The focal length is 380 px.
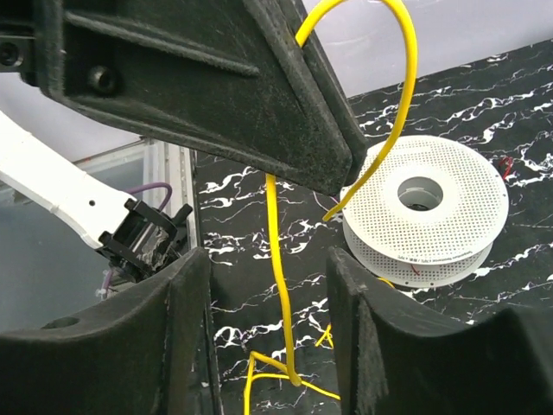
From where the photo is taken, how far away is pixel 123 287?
551mm

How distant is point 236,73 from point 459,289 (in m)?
0.445

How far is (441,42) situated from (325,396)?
63.0 centimetres

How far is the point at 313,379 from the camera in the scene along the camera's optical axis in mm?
426

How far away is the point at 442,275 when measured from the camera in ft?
1.511

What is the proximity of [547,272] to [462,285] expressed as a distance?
0.330 ft

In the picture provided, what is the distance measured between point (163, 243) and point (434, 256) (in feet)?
1.019

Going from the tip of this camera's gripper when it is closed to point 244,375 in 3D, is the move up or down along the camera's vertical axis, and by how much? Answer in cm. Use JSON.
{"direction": "down", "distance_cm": 18.1}

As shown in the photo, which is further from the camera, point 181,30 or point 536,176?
point 536,176

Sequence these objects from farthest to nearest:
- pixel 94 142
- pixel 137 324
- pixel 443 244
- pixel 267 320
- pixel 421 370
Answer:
pixel 94 142 → pixel 267 320 → pixel 443 244 → pixel 137 324 → pixel 421 370

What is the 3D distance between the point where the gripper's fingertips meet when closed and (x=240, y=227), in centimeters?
42.4

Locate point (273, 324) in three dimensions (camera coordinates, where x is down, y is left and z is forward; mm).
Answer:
(148, 4, 473)

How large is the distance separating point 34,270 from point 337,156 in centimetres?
66.3

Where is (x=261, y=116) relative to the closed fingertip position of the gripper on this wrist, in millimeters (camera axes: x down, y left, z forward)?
(-43, -1, -52)

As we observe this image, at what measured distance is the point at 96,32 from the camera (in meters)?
0.095

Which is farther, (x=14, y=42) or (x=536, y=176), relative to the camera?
(x=536, y=176)

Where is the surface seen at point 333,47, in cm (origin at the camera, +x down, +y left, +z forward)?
(-28.1, -9.9, 65.5)

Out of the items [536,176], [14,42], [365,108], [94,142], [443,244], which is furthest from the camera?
[94,142]

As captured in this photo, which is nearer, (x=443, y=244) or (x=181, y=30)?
(x=181, y=30)

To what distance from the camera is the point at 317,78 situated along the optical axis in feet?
0.315

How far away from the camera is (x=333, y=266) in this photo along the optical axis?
0.120 m

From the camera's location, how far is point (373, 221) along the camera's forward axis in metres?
0.453

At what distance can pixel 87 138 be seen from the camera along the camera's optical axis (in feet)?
2.355

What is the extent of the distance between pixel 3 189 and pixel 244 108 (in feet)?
2.730

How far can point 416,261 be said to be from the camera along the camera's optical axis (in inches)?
16.24

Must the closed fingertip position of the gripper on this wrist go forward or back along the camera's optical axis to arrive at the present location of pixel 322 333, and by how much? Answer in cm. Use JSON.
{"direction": "forward", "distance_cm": 30.4}

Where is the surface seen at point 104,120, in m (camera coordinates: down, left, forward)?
(-0.024, 0.048, 0.105)
